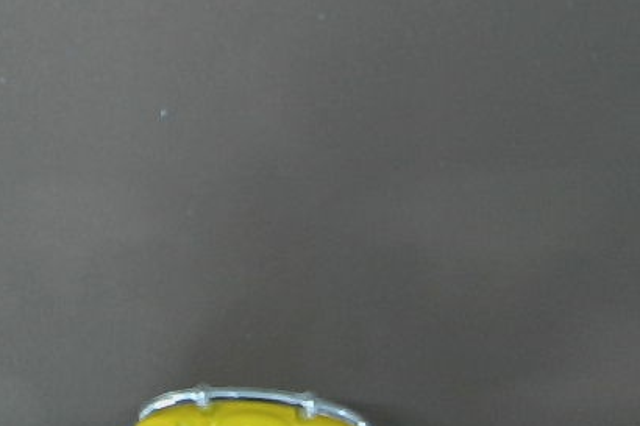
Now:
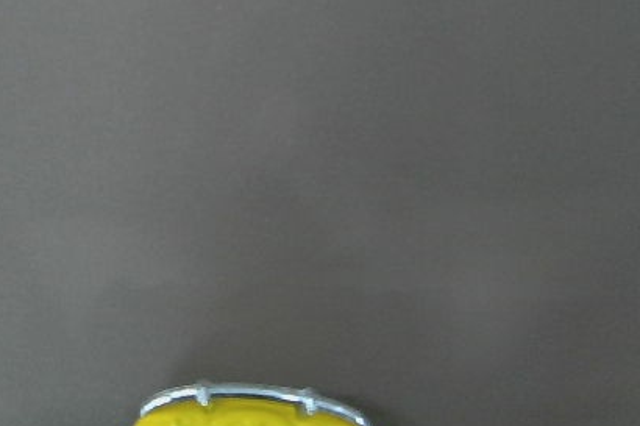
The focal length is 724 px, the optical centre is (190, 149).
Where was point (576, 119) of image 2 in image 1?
[503, 322]
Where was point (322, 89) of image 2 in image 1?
[279, 287]
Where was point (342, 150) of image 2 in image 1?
[296, 342]
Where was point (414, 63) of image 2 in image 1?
[362, 267]
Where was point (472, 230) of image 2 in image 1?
[410, 416]
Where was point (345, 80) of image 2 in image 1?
[300, 280]
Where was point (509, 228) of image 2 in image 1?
[443, 416]
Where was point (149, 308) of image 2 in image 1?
out of view
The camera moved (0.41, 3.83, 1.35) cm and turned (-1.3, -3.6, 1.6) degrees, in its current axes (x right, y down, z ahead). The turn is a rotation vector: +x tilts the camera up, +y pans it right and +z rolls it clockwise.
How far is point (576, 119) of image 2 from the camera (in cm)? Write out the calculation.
Same point in image 1: (503, 322)
Lens distortion: small
Without the rotation = (503, 322) rotated by (1.3, 3.6, -1.6) degrees = (561, 300)
Disparity in y = 300 - 119 = 181 px
Pixels from centre = 300 - 149 = 151 px
Depth = (focal length * move down - pixels from centre * move ahead) / disparity = (724 * 3.83 - 151 * 1.35) / 181 = (2772.92 - 203.85) / 181 = 2569.07 / 181 = 14.2 cm
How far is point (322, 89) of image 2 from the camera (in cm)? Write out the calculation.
Same point in image 1: (279, 287)
Lens distortion: small
Without the rotation = (279, 287) rotated by (1.3, 3.6, -1.6) degrees = (329, 268)
Disparity in y = 268 - 89 = 179 px
Pixels from centre = 268 - 149 = 119 px
Depth = (focal length * move down - pixels from centre * move ahead) / disparity = (724 * 3.83 - 119 * 1.35) / 179 = (2772.92 - 160.65) / 179 = 2612.27 / 179 = 14.6 cm
